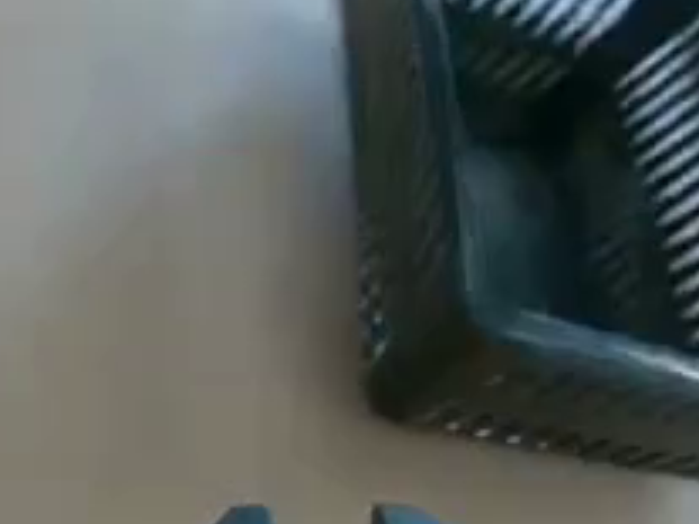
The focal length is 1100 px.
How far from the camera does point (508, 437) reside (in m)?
0.222

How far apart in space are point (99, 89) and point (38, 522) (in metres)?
0.103

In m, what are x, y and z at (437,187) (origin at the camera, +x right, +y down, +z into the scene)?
(0.014, -0.012, 0.186)

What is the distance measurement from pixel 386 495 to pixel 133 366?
0.053 metres

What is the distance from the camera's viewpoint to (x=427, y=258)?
0.187 meters

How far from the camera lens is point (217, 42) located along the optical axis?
26.5 centimetres

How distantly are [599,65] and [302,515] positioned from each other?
0.157m

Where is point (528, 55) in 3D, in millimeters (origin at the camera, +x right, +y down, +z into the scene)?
(44, -51, 292)

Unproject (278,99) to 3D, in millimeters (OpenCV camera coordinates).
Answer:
(-17, -37, 262)

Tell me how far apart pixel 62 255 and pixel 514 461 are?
9.9 cm

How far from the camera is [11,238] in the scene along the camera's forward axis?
0.666 feet

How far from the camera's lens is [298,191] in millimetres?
246

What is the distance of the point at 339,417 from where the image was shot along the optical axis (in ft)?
0.695

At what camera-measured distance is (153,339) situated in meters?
0.203

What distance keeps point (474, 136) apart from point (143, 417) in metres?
0.132

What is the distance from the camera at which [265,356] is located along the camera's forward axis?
0.213 metres

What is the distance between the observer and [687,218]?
270 millimetres
